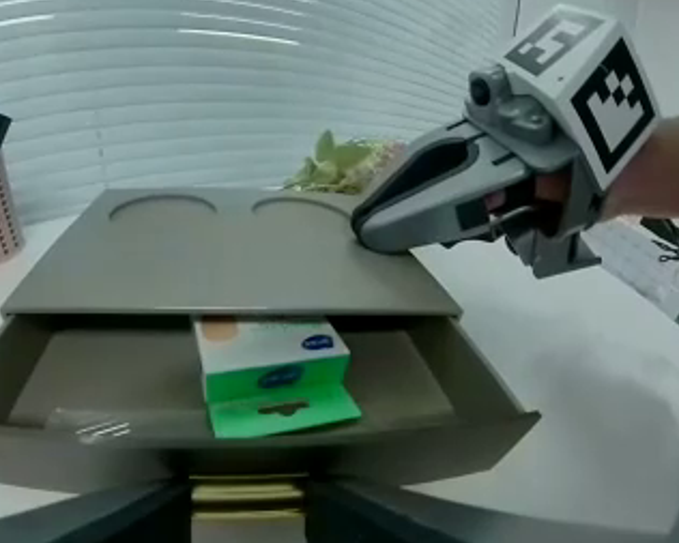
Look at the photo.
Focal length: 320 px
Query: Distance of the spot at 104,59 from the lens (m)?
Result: I'd say 0.279 metres.
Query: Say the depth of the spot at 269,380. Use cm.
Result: Looks like 12.5 centimetres.
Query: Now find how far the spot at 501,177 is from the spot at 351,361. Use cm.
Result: It comes to 12.9 centimetres.
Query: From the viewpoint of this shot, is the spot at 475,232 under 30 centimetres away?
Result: yes
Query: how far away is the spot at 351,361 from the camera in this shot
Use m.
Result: 0.158 metres or so.
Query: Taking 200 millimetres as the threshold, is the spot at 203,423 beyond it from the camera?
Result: no
